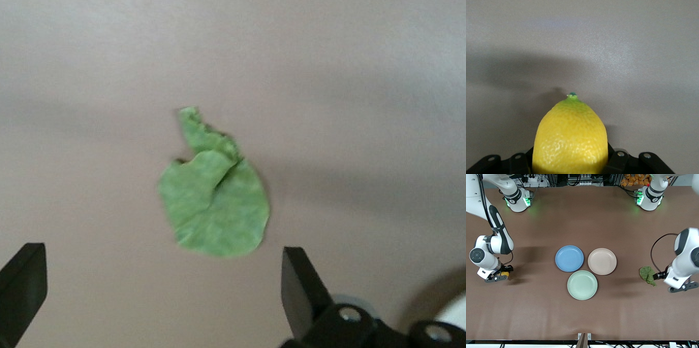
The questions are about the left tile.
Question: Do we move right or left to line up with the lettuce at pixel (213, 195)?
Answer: Right!

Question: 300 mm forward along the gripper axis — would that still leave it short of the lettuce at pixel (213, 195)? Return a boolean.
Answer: false

